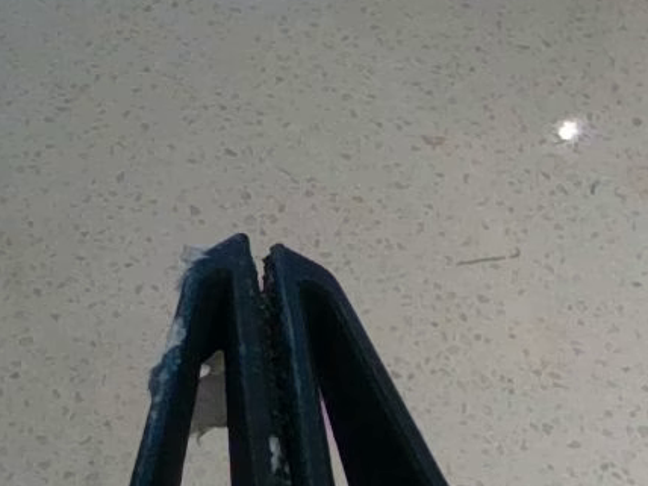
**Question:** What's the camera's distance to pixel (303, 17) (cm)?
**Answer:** Close to 45.5 cm.

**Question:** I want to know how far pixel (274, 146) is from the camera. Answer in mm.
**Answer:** It's 413 mm away.

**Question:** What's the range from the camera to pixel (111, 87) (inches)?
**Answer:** Depth: 16.6 in.

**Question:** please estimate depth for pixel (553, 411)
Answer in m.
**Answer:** Somewhere near 0.364 m.

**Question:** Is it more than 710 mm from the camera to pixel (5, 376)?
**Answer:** No

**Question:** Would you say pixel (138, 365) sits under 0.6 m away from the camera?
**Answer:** Yes

